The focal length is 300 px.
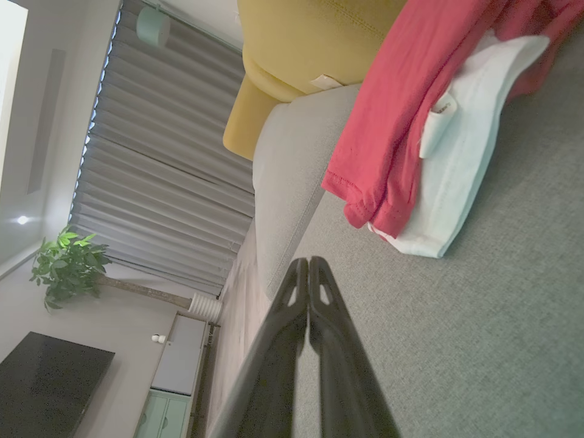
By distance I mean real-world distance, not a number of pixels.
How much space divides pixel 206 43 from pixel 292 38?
323.8 cm

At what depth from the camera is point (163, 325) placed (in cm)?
340.1

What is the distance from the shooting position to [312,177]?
2.182 feet

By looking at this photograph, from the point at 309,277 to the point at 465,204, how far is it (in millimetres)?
120

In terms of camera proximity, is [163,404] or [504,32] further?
[163,404]

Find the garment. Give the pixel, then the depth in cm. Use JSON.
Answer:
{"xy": [397, 139], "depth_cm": 18.7}

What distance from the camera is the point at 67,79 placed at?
3389 mm

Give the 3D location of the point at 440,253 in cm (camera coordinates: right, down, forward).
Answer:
(8.6, 2.0, 17.0)

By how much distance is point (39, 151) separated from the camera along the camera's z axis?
3396 millimetres

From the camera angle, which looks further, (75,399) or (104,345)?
(104,345)

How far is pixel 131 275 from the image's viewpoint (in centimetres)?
402.9

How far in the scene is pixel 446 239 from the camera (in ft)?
0.553

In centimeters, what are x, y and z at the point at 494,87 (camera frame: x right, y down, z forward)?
(9.4, -6.1, 13.8)

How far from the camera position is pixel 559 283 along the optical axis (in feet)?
0.386

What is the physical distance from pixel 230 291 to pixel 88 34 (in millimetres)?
3121

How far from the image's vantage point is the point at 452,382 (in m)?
0.142

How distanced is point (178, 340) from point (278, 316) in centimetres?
316.5

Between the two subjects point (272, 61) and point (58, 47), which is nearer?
point (272, 61)
